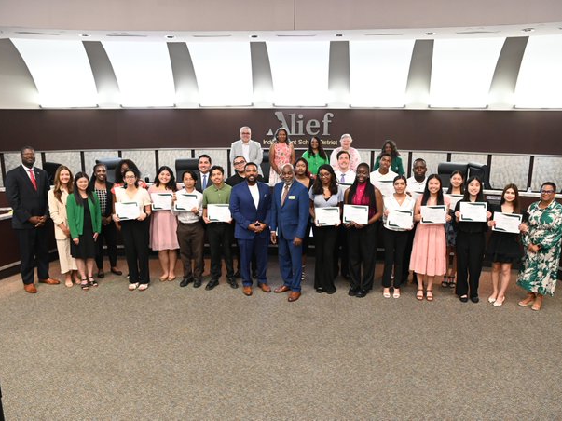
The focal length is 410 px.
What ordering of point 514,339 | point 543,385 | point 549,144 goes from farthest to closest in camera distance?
point 549,144, point 514,339, point 543,385

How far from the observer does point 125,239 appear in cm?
558

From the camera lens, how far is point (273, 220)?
5.30 m

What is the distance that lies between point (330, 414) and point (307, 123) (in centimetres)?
927

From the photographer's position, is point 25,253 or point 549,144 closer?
point 25,253

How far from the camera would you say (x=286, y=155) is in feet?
22.8

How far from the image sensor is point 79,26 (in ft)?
22.9

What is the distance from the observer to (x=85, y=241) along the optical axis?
18.3 ft

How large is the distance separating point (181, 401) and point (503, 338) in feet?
10.9

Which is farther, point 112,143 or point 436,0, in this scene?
point 112,143

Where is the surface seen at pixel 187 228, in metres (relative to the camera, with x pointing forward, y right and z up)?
(5.64, -1.28, -0.25)

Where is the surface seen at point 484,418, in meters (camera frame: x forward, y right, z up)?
(3.16, 1.55, -1.59)

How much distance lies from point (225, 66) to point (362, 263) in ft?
25.1

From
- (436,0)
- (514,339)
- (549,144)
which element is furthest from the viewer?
(549,144)

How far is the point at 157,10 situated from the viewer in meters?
7.06

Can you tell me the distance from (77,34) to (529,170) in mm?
10892

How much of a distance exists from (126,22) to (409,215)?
5.70 meters

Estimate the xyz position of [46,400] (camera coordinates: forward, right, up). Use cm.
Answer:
(337, -192, -155)

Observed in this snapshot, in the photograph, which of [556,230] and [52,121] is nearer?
[556,230]

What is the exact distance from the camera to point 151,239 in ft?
19.5

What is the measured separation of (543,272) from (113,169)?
754 centimetres

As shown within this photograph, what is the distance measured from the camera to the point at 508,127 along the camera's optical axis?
10.9m

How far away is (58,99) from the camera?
11492 millimetres
